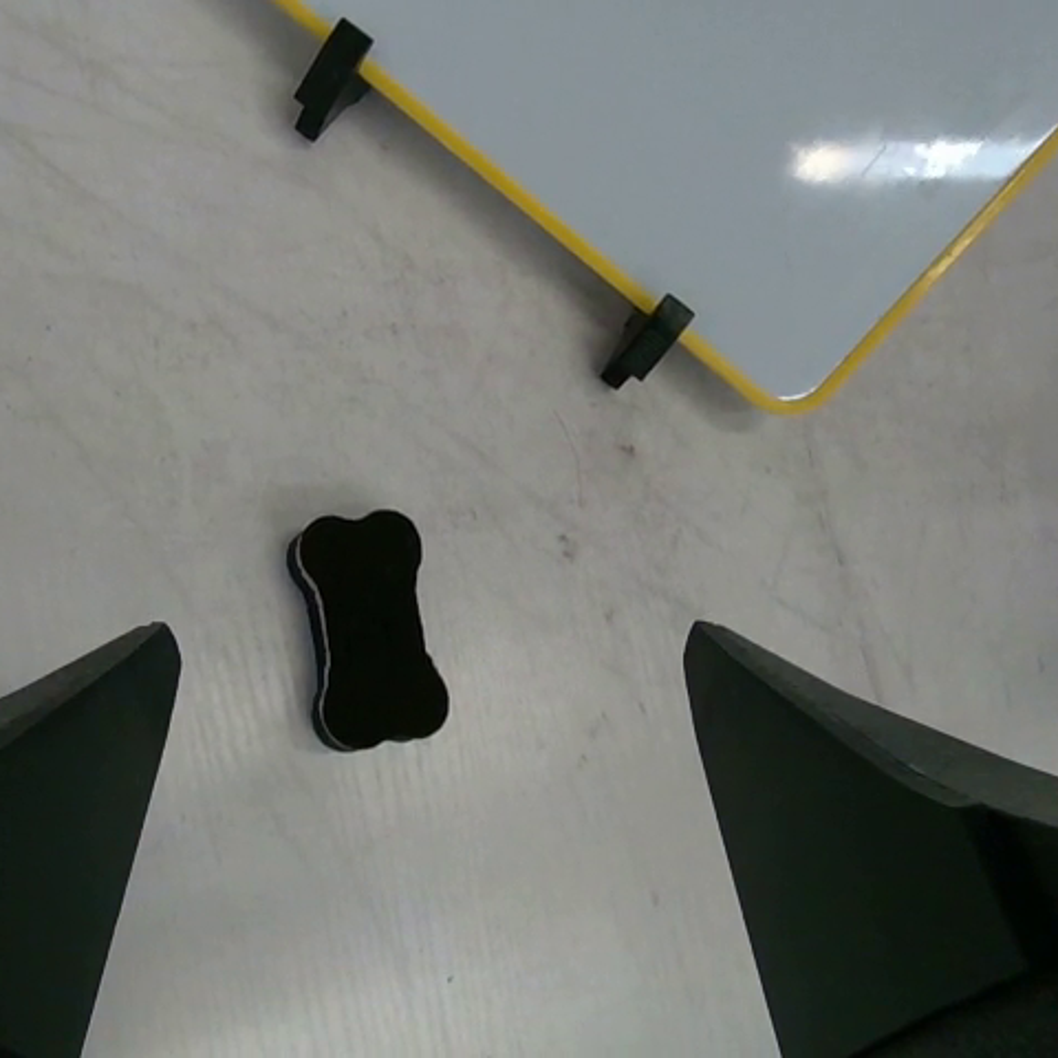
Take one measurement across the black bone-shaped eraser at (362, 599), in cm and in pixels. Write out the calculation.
Actual size ≈ 6.8 cm
Edge pixels: (350, 519), (385, 741)
Apparent size = √((385 - 350)² + (741 - 519)²) = 225 px
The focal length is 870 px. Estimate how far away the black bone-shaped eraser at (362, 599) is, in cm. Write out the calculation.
Distance from the camera = focal length · actual size / apparent size = 870 · 6.8 / 225 = 26.3 cm
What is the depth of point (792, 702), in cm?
10.6
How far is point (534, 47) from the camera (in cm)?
30.3
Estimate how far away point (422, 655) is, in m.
0.266
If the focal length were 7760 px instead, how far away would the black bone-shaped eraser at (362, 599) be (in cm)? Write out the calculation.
Distance from the camera = focal length · actual size / apparent size = 7760 · 6.8 / 225 = 234.5 cm
